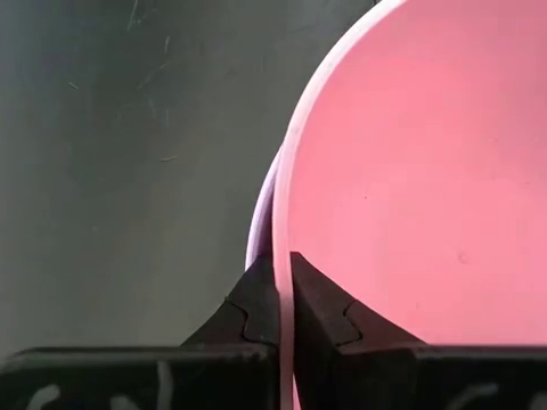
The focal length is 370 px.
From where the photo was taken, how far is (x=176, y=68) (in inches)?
8.43

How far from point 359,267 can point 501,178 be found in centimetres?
6.1

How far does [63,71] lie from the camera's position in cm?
22.3

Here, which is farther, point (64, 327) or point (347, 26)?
point (64, 327)

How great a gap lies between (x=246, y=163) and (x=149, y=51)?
0.292ft

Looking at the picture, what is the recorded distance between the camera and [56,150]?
0.229 metres

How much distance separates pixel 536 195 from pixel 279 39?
0.143 m

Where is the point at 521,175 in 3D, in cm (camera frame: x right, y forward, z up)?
(8.8, 13.8, 1.0)

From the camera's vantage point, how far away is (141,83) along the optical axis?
218mm

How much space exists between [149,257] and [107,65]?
0.400 feet

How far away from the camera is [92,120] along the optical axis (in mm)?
224

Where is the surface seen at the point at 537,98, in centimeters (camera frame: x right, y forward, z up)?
(8.8, 13.0, 3.6)

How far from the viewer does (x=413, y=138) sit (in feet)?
0.421

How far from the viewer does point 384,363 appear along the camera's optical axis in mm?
44

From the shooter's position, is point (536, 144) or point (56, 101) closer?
point (536, 144)

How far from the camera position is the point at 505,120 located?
132 mm

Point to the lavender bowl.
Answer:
[264, 222]

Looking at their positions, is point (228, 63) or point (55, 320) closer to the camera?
point (228, 63)
